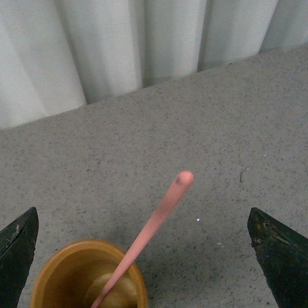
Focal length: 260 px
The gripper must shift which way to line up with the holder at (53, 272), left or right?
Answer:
It's left for the holder at (53, 272).
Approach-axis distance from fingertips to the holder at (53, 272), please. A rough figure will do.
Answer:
Something like 5cm.
